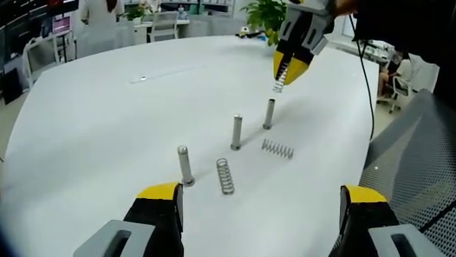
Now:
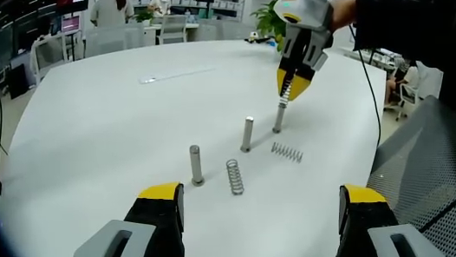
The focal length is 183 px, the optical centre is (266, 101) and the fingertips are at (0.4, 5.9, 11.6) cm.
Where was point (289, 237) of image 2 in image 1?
[282, 236]
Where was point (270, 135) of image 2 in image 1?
[260, 131]
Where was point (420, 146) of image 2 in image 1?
[416, 142]
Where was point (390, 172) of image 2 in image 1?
[383, 167]
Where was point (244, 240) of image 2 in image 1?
[237, 240]
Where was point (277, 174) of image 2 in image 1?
[269, 172]
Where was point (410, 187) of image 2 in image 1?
[404, 183]
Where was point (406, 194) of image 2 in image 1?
[400, 190]
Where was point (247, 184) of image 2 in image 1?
[238, 184]
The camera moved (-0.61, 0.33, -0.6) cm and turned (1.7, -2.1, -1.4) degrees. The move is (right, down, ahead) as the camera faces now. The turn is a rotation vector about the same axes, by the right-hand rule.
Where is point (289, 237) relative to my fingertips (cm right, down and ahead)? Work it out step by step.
Same point in image 1: (282, 236)
Lens distortion: too large to triangulate
Depth ~ 15.8 cm
Right of the camera ~ 2.5 cm
Down from the camera ~ 14.7 cm
From the fingertips = (right, down, depth) - fingertips = (2.5, 14.7, 15.8) - (0.4, 5.9, 11.6) = (2.1, 8.8, 4.2) cm
Between the fingers? no
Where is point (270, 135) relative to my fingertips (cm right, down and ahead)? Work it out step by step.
Same point in image 1: (260, 131)
Lens distortion: small
Without the rotation = (260, 131) rotated by (-1.7, 2.1, 1.4) degrees = (266, 137)
Shift in x = 266 - 270 = -4 px, too small to triangulate
Depth ~ 33.3 cm
Right of the camera = (x - centre x) * depth / focal length = (270 - 266) * 33.3 / 183 = 0.7 cm
Down from the camera = (y - centre y) * depth / focal length = (135 - 101) * 33.3 / 183 = 6.2 cm
From the fingertips = (right, down, depth) - fingertips = (0.7, 6.2, 33.3) - (0.4, 5.9, 11.6) = (0.3, 0.3, 21.7) cm
Between the fingers? no
